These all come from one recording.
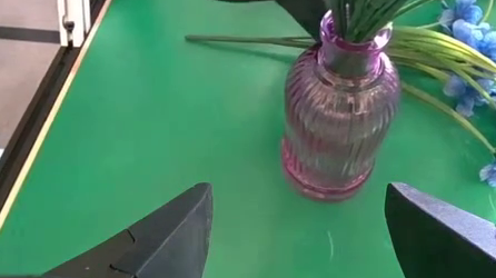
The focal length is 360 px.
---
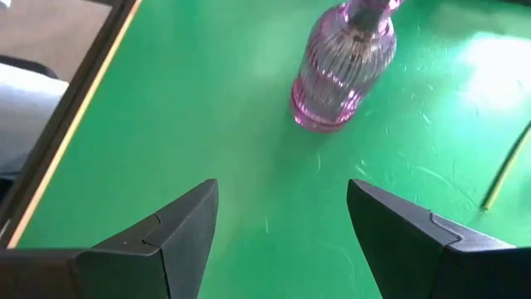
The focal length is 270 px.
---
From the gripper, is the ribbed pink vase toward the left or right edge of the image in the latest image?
right
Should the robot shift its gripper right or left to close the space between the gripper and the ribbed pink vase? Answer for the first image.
right
